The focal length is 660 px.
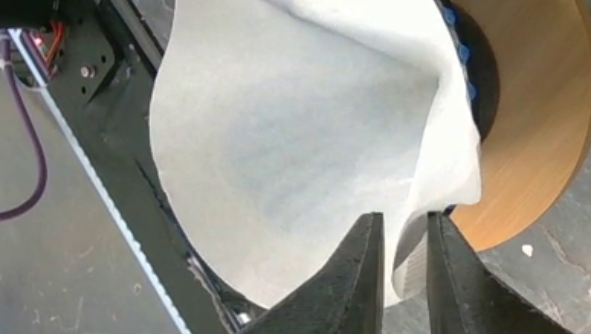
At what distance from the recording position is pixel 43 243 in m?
0.682

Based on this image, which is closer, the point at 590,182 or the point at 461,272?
the point at 461,272

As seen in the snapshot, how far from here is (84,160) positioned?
2.002ft

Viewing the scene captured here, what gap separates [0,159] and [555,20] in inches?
24.97

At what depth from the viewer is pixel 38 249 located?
0.690 meters

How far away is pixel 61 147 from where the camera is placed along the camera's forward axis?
0.631m

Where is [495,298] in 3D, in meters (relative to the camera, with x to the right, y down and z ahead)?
(0.029, 0.019, 0.092)

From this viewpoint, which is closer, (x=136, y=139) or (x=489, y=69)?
(x=489, y=69)

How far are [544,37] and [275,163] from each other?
0.088 meters

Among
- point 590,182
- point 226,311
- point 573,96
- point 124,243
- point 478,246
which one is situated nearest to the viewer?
point 573,96

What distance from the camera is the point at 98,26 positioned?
555mm

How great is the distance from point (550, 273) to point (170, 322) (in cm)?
34.1

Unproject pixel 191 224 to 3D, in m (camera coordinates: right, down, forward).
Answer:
(-0.029, 0.017, 0.199)

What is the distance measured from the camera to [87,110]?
23.32 inches

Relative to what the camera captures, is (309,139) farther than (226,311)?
No

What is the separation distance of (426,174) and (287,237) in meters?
0.063

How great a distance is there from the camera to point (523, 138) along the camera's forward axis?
197 millimetres

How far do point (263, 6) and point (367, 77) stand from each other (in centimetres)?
3.5

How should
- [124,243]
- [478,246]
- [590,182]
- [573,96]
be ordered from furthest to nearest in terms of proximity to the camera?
1. [124,243]
2. [590,182]
3. [478,246]
4. [573,96]

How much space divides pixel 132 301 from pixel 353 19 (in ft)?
1.609

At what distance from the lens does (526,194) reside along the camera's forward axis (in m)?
0.200

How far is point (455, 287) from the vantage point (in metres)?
0.097

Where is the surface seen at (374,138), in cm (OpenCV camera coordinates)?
(2.3, -0.8, 18.4)
